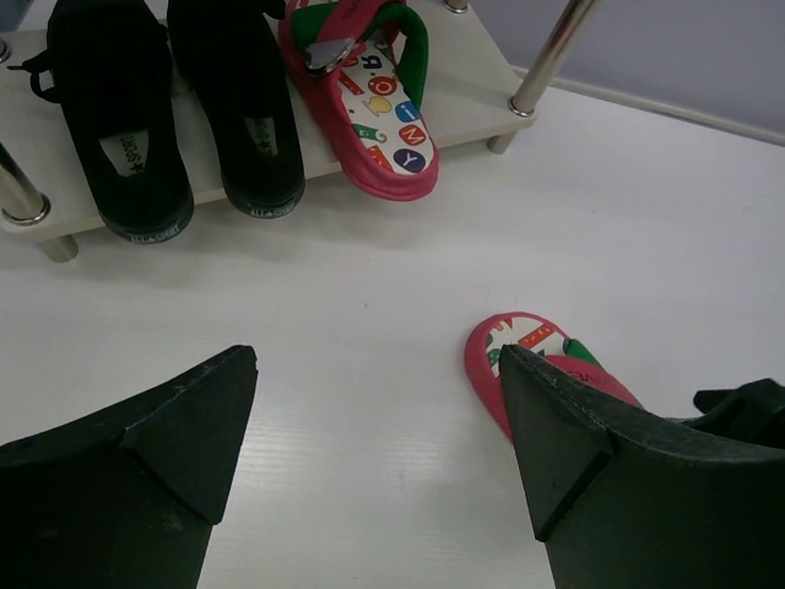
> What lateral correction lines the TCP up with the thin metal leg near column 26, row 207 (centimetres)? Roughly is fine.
26 centimetres to the left.
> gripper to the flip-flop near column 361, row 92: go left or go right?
Left.
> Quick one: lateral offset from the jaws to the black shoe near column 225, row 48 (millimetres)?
134 millimetres to the left.
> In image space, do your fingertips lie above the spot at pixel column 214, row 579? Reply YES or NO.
YES.
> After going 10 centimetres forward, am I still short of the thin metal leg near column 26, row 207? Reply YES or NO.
YES.
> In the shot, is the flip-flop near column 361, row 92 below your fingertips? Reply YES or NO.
NO.
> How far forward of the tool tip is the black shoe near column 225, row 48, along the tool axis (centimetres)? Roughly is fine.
Approx. 33 centimetres.
